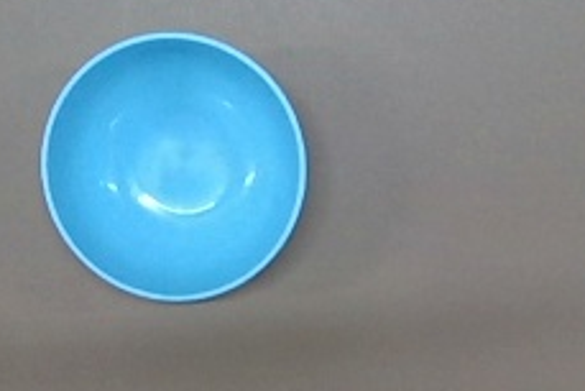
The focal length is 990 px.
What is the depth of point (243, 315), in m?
0.570
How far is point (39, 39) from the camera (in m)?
0.537
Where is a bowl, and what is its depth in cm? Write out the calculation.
Position in the image: (172, 157)
Edge pixels: (173, 34), (173, 300)
Apparent size = 300 - 34 = 266 px
Physical size ≈ 13.5 cm
Depth = focal length · physical size / apparent size = 990 · 13.5 / 266 = 50.2 cm
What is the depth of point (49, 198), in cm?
50.6
